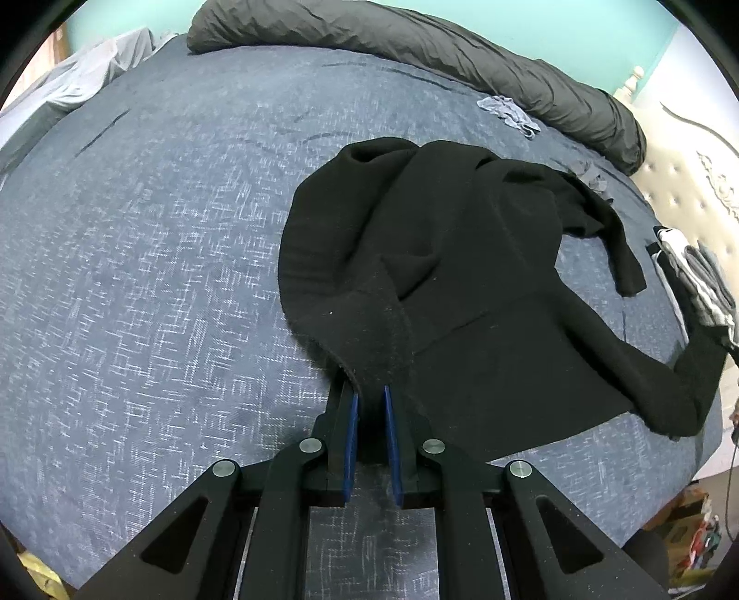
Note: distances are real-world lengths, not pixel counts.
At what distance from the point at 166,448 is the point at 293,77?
63.4 cm

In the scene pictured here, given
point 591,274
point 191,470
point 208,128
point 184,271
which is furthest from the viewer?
point 591,274

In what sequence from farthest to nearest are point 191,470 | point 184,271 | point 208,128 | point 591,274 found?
point 591,274 → point 208,128 → point 184,271 → point 191,470

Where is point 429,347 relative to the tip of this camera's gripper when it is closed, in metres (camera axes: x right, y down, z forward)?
(0.043, -0.012, 0.070)

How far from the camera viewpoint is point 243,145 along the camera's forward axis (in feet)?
0.91

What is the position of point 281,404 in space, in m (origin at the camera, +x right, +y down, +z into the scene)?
(-0.059, 0.060, 0.177)

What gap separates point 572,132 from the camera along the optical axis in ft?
2.27

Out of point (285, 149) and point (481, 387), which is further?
point (285, 149)

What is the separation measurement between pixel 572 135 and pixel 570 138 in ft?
0.08

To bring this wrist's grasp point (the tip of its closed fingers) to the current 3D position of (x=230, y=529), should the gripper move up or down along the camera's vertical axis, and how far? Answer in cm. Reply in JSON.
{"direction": "down", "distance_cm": 1.9}

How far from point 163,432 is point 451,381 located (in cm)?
20.8

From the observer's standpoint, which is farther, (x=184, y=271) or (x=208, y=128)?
(x=208, y=128)

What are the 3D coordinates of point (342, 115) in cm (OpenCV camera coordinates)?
(-4.3, -30.7, 35.7)

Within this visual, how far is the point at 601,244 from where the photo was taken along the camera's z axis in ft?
1.35

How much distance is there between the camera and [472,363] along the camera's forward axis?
0.21 m

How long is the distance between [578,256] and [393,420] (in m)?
0.44

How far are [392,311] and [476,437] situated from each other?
0.11 m

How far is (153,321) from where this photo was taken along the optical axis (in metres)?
0.17

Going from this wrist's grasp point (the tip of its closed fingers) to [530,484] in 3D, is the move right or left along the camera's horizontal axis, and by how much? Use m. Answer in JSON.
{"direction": "right", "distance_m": 0.043}

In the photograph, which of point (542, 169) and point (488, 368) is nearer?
point (488, 368)

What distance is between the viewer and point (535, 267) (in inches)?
10.19

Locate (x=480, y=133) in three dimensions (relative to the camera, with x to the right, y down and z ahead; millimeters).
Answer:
(228, -375, 466)

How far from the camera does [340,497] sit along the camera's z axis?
6.3cm

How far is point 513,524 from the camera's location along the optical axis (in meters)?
0.05

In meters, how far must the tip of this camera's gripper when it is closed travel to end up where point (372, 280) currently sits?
0.08

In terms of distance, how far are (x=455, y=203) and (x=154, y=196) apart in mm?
301

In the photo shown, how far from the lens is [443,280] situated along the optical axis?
215mm
